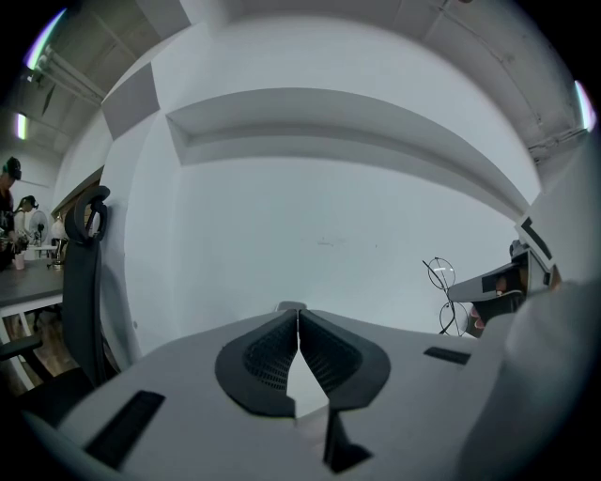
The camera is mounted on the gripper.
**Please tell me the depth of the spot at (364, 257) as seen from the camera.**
0.432 m

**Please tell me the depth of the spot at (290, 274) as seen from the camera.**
0.432 m

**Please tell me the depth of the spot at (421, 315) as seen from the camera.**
0.432 m

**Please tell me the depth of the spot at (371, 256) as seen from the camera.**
0.433 m

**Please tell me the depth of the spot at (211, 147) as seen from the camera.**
0.435 m

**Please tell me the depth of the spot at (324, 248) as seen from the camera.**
0.433 m

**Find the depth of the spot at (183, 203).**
0.434 m

